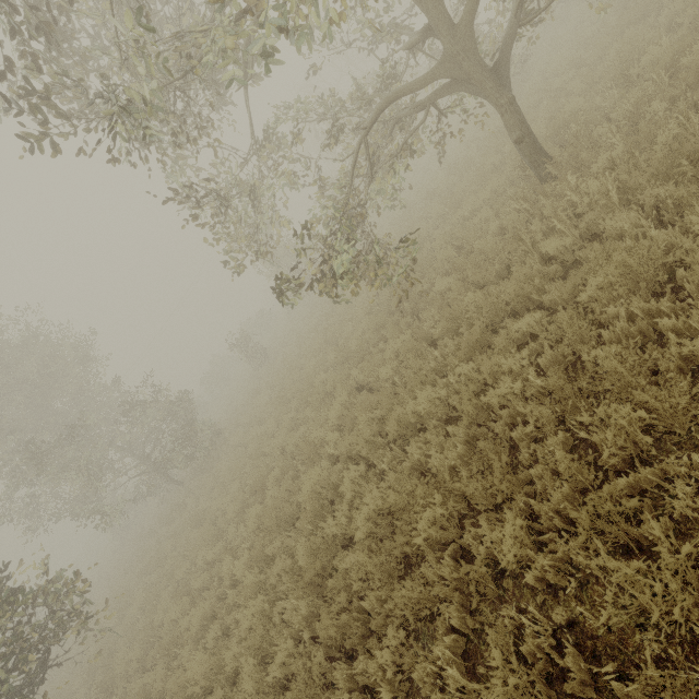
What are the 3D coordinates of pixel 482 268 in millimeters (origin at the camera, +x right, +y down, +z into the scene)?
(2775, -1702, 7309)

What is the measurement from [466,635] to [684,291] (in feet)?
14.8

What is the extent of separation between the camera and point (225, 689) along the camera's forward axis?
5887mm

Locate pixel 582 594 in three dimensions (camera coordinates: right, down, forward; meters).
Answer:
(2.08, 2.18, 3.11)

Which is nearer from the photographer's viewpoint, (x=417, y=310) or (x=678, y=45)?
(x=678, y=45)

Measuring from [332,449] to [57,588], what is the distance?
7430 millimetres

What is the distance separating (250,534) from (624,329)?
8876 mm

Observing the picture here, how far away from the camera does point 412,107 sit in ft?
25.2

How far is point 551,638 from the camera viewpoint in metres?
3.07

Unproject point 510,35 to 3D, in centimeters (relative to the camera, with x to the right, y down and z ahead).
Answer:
(306, -597, 665)

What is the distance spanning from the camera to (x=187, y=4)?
686 cm

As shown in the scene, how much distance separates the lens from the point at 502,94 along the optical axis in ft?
21.9

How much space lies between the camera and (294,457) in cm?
983

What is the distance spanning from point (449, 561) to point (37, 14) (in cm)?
1084

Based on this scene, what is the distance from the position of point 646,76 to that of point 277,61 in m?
7.09

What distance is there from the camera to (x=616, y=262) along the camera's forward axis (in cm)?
447

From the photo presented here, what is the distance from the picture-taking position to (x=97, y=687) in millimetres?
10023

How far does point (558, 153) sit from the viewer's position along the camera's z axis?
6.92 m

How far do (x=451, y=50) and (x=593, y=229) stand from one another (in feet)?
13.8

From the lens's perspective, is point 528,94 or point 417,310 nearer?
point 417,310

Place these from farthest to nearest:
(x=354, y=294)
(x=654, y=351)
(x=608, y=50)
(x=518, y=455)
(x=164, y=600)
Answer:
(x=164, y=600) → (x=608, y=50) → (x=354, y=294) → (x=518, y=455) → (x=654, y=351)

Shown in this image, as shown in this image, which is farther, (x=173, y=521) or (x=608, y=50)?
(x=173, y=521)

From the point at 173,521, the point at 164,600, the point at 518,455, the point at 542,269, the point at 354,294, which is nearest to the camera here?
the point at 518,455
